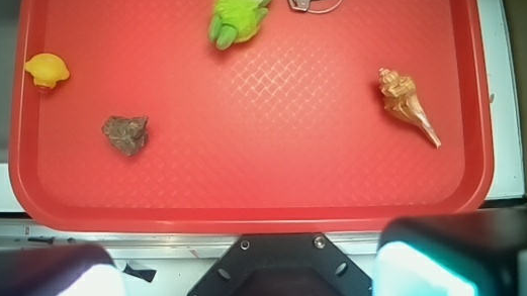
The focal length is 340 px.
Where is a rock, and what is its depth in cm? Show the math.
Location: (126, 134)
Edges: (105, 136), (147, 136)
Apparent span = 147 − 105 = 42 px
Real span ≈ 3.2 cm
Depth = focal length × real span / apparent span = 340 × 3.2 / 42 = 25.9 cm
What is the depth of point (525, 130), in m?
0.29
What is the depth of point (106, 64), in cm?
29.1
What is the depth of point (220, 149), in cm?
28.7
